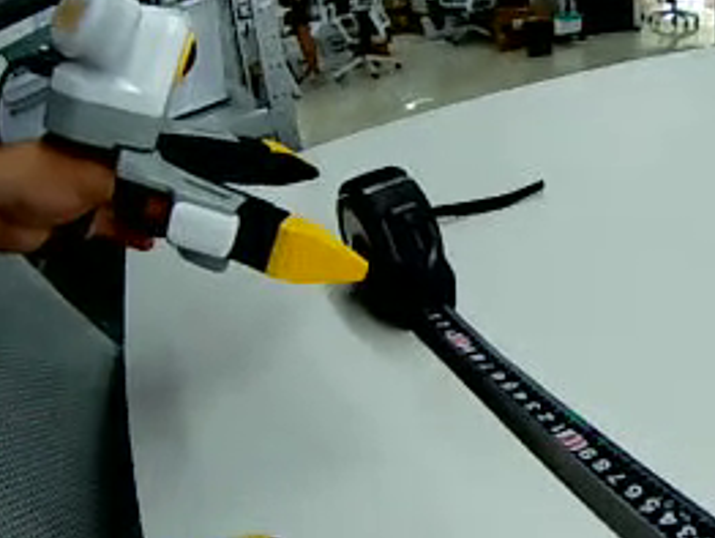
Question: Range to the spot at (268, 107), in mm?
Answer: approximately 1138 millimeters

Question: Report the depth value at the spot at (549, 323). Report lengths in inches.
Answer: approximately 12.7 inches

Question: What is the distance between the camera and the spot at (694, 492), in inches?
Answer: approximately 7.8 inches

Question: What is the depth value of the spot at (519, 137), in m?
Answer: approximately 0.604 meters

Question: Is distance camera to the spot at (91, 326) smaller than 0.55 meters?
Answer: yes

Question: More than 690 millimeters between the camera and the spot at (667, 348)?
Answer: no

